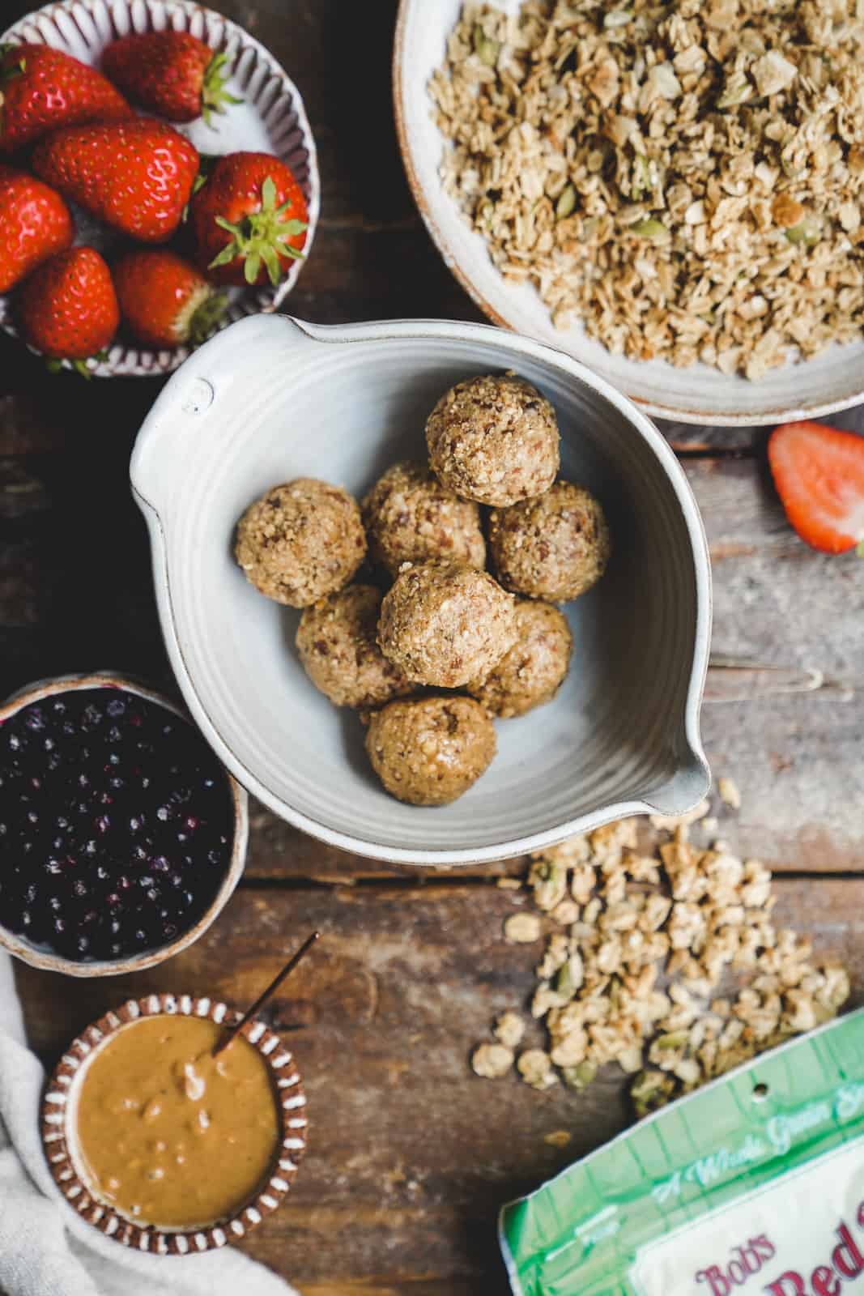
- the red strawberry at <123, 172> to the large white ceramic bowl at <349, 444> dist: 0.101 meters
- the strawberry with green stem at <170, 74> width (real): 0.025 meters
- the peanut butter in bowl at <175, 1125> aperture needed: 0.079 meters
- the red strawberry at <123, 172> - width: 0.032 meters
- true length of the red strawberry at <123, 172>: 0.046 meters
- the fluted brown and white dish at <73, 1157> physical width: 0.080 meters
